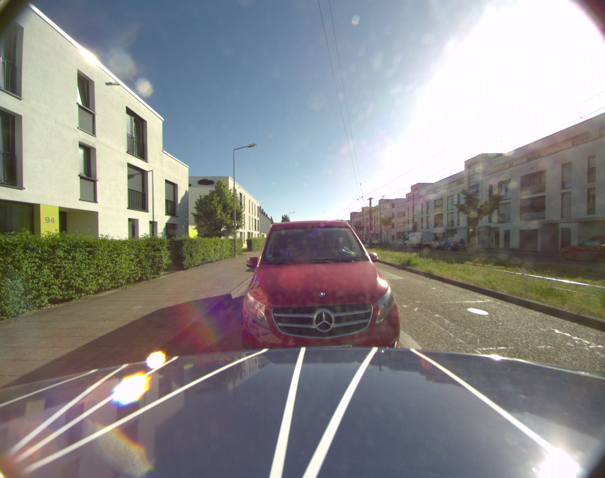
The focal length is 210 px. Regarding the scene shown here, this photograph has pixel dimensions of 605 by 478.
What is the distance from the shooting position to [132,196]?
11.4m

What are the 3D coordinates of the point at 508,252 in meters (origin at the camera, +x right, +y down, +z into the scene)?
(20.34, 1.10, 21.14)

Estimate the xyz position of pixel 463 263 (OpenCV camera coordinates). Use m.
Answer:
(9.41, 1.29, 12.48)

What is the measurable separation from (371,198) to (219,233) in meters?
21.0

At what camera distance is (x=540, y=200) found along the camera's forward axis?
23.7m

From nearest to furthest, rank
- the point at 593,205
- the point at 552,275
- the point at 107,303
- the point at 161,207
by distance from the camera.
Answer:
1. the point at 107,303
2. the point at 552,275
3. the point at 161,207
4. the point at 593,205

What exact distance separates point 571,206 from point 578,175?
278 centimetres

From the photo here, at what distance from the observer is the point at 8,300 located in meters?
3.83

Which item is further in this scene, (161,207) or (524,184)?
(524,184)

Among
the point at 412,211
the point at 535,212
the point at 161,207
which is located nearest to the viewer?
the point at 161,207

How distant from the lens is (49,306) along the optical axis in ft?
14.5

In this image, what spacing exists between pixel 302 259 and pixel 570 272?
43.7ft

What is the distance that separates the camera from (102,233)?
9453mm

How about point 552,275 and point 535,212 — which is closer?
point 552,275

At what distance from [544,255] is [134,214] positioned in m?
30.2

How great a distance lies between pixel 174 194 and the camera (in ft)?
49.5

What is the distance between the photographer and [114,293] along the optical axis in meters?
6.23

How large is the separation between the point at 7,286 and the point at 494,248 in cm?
3521

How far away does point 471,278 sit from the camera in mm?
7881

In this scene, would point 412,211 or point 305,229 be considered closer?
point 305,229

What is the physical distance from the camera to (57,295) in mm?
4594

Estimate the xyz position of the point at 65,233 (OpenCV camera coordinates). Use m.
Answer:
(-10.22, -0.35, 9.09)

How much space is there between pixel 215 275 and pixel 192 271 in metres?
1.60
